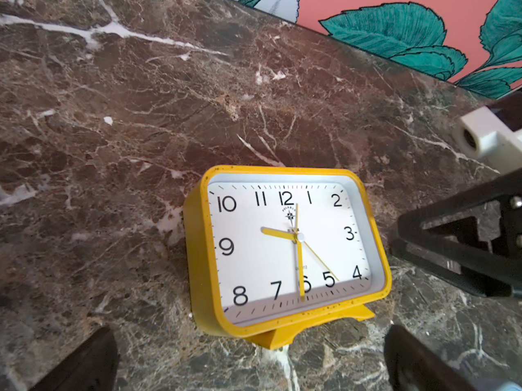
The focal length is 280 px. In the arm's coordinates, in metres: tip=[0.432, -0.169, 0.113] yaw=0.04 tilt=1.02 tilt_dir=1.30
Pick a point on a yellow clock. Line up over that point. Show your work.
Yellow clock: pixel (286, 257)
Going straight down, the gripper lands at: (180, 338)
Error right in the picture ≈ 0.061 m
Error up in the picture ≈ 0.047 m
Picture right, in the arm's axes = (cos(yaw), sin(yaw)) = (cos(0.04), sin(0.04)) = (0.999, 0.040)
Picture up, in the arm's axes = (-sin(yaw), cos(yaw)) = (-0.040, 0.999)
Move = error right × picture right + error up × picture up = 0.061 × (0.999, 0.040) + 0.047 × (-0.040, 0.999) = (0.059, 0.049) m
Goal = tip + move = (0.432, -0.169) + (0.059, 0.049) = (0.491, -0.120) m
Distance to move = √(0.059² + 0.049²) = 0.077 m
Lined up to begin with (within 0.02 m)? 0.077 ≥ 0.02, so no
